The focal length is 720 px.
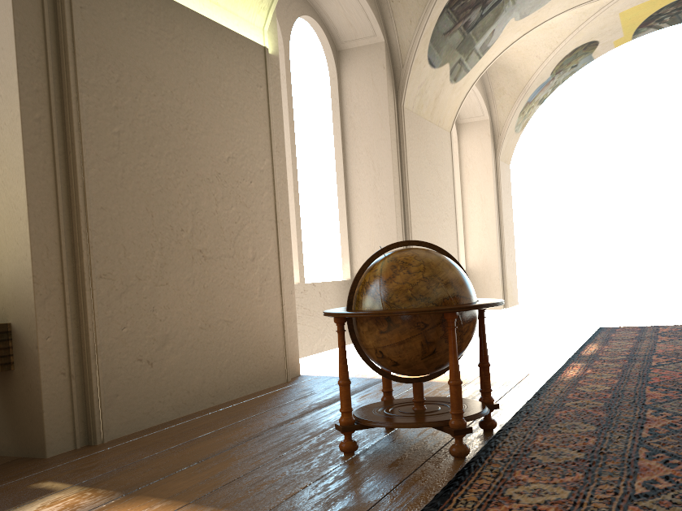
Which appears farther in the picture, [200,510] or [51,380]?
[51,380]

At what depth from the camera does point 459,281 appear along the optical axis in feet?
15.8

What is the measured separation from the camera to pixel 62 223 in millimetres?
5727

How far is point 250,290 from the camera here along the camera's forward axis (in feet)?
26.2

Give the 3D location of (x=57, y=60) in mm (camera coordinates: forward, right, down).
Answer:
(5849, -2239, -1538)

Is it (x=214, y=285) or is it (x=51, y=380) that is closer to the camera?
(x=51, y=380)

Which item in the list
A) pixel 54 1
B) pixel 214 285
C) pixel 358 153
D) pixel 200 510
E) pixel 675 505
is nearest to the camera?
pixel 675 505

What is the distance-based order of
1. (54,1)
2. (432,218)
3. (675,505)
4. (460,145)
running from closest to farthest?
(675,505), (54,1), (432,218), (460,145)

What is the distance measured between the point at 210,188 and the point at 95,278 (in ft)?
6.29

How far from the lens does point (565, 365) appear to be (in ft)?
26.8

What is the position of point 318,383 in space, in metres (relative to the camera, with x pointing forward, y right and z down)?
(8.28, -0.26, 1.48)

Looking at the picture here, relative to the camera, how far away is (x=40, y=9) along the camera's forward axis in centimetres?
574

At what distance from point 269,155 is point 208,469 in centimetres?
465

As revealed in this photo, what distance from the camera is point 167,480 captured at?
4.53 m

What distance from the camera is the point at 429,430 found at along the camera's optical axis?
540 centimetres

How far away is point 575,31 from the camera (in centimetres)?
1780

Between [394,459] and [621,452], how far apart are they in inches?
55.7

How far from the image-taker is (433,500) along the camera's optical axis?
12.1 feet

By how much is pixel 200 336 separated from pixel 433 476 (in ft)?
11.5

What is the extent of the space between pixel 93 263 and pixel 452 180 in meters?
10.9

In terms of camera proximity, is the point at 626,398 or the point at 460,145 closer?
the point at 626,398

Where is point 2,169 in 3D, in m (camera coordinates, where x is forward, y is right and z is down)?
(5.56, -2.55, -0.65)

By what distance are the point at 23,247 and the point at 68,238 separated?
39 centimetres
